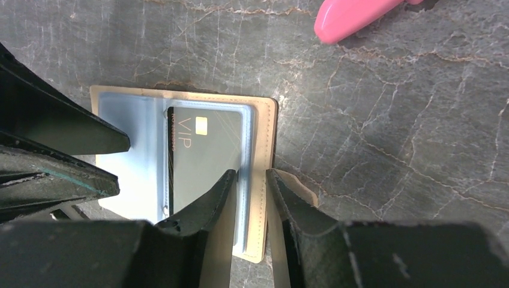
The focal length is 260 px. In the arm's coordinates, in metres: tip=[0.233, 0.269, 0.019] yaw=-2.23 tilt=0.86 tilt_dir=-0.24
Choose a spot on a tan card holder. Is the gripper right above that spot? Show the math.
Tan card holder: pixel (264, 104)
Spot straight below the gripper: (255, 172)
Offset right in the image ≈ 0.005 m
Offset up in the image ≈ 0.039 m
Image right, in the arm's axes = (cos(yaw), sin(yaw)) = (cos(-2.23), sin(-2.23)) = (-0.612, -0.790)
Image up, in the arm's axes = (-sin(yaw), cos(yaw)) = (0.790, -0.612)
Move = offset right × image right + offset up × image up = 0.005 × (-0.612, -0.790) + 0.039 × (0.790, -0.612) = (0.028, -0.028) m
New position = tip + move = (0.233, 0.269) + (0.028, -0.028) = (0.261, 0.241) m
Length of the move = √(0.028² + (-0.028)²) = 0.040 m
Lined up (within 0.02 m)? 0.040 ≥ 0.02, so no
